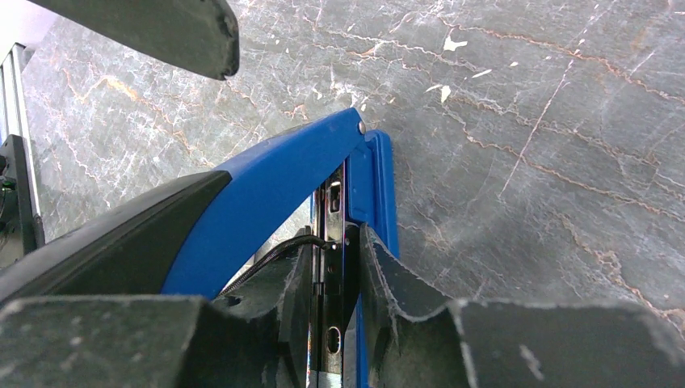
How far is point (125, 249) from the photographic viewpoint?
2.72 inches

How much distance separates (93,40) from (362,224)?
1.368ft

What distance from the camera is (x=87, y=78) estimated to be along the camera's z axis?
370mm

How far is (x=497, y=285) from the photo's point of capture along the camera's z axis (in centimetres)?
13.3

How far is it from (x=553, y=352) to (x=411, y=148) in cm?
13.9

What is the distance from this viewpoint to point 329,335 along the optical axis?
12.2cm

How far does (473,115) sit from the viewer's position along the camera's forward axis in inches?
6.02

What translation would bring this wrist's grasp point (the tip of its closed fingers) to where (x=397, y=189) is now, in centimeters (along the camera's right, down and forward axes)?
(2.8, -1.9, 1.4)

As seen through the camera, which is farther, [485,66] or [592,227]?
[485,66]

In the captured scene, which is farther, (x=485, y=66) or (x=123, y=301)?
(x=485, y=66)

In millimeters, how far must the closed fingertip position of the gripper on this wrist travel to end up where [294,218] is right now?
46

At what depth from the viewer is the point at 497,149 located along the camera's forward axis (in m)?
0.145

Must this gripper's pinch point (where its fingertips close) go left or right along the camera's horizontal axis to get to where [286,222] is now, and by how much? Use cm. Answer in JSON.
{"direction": "left", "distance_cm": 2.8}

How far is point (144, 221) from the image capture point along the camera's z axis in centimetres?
7.3

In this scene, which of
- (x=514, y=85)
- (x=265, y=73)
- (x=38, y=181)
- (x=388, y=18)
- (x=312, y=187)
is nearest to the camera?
(x=312, y=187)

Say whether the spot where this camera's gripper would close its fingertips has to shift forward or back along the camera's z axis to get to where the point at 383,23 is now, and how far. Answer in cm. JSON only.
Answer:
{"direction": "forward", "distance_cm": 4.0}

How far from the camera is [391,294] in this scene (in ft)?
0.256

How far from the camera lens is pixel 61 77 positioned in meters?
0.407

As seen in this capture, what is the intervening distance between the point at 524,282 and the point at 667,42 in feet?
0.326

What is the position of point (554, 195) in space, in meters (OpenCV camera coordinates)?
(0.080, 0.000, 0.130)

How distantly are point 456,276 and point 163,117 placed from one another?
0.826 ft

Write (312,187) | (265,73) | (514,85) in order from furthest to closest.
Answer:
1. (265,73)
2. (514,85)
3. (312,187)

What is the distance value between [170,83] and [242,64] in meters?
0.082

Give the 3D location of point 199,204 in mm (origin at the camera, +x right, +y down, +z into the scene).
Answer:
(-34, 2, 84)

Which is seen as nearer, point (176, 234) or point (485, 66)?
point (176, 234)

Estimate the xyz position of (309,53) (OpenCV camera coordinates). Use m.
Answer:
(-0.019, -0.086, 0.212)

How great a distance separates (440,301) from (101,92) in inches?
15.55
